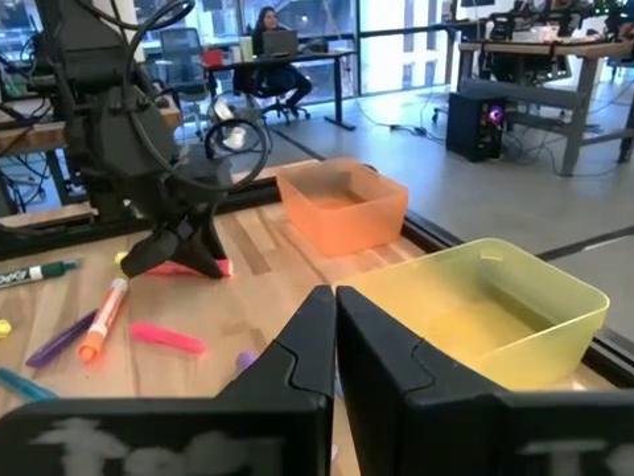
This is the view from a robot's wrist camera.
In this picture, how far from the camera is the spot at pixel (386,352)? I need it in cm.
About 7cm.
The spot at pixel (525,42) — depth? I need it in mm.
About 3085mm.
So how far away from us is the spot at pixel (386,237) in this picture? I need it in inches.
About 22in.
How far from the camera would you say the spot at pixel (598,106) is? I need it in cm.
About 335cm.
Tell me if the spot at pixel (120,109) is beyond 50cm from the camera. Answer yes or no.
No.
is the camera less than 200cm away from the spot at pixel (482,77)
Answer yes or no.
No.
